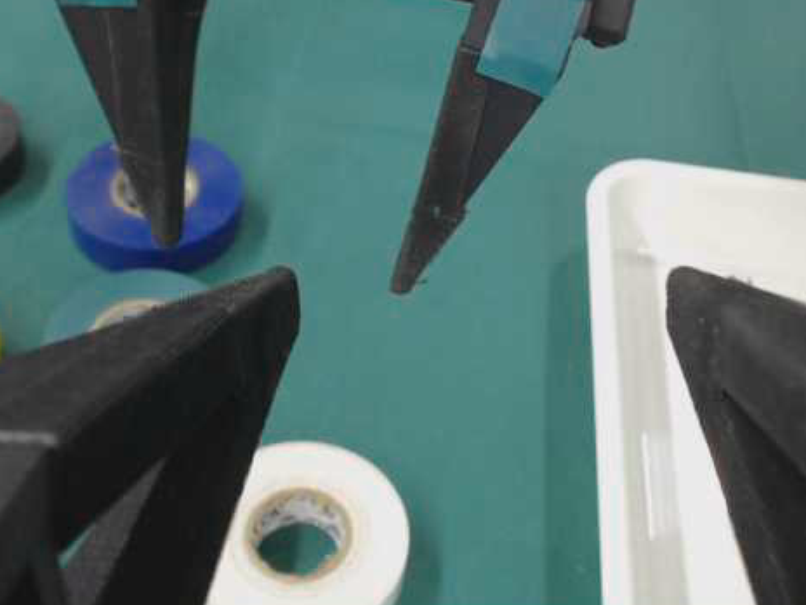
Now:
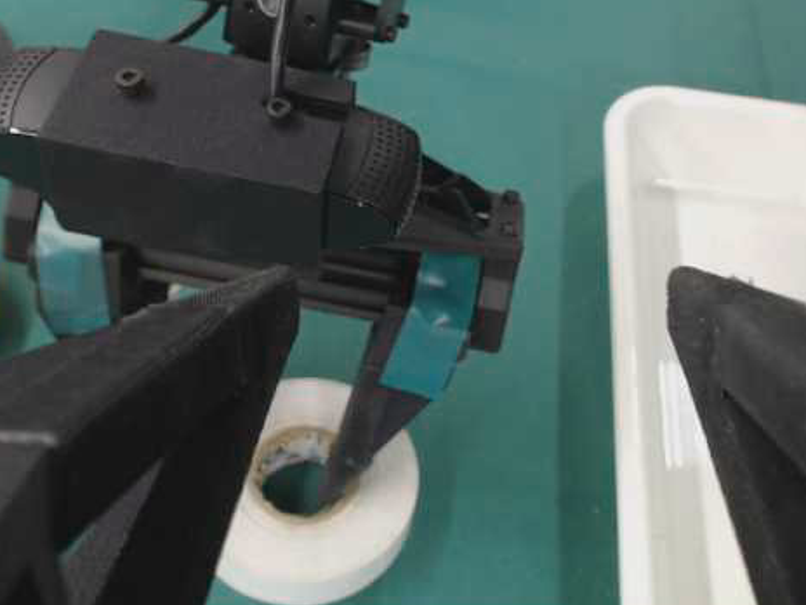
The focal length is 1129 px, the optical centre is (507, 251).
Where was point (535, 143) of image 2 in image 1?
[522, 215]
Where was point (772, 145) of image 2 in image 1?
[748, 215]
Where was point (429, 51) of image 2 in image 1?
[421, 127]
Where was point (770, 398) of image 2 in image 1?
on the gripper
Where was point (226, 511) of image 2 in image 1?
on the gripper
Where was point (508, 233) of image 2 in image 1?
moved
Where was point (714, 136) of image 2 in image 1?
[693, 207]
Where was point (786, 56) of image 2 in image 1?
[762, 131]
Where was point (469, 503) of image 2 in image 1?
[458, 561]
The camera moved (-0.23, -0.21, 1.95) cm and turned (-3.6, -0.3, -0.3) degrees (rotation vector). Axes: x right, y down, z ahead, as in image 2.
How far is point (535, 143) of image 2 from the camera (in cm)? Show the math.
Match in image 1: (522, 215)
Lens distortion: small
With the camera's turn undone = (522, 215) rotated by (3.6, 0.3, 0.3) degrees = (528, 144)
Shift in x = 528 − 535 = -7 px, too small to triangulate
Depth ≈ 51.2 cm
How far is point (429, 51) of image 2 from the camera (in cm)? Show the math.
Match in image 1: (421, 127)
Lens distortion: small
With the camera's turn undone = (421, 127) rotated by (3.6, 0.3, 0.3) degrees = (427, 54)
Shift in y = 54 − 51 = 3 px, too small to triangulate
Depth ≈ 54.4 cm
